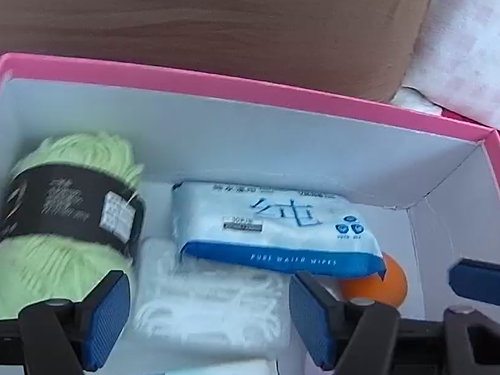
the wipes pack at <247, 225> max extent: 11.4 centimeters
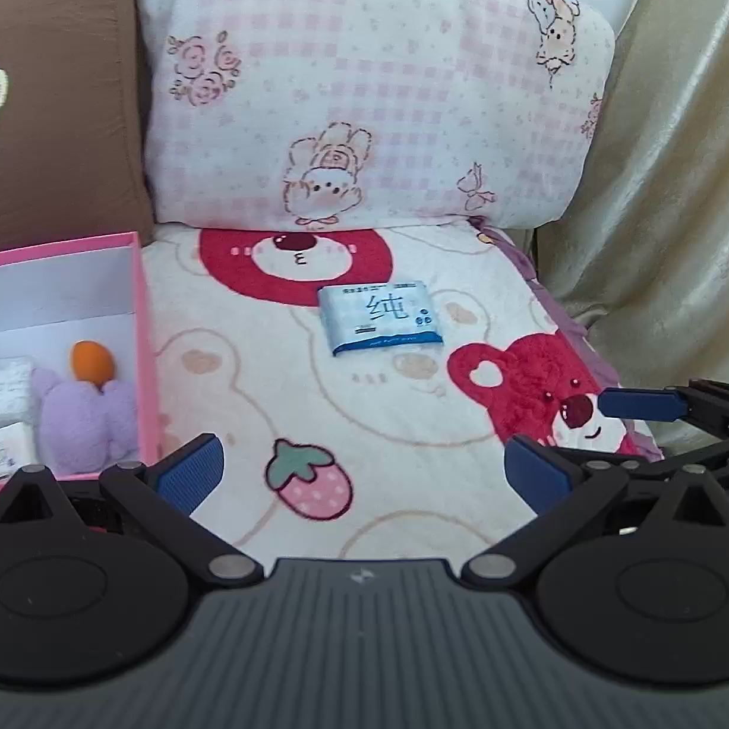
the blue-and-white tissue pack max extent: 11.7 centimeters
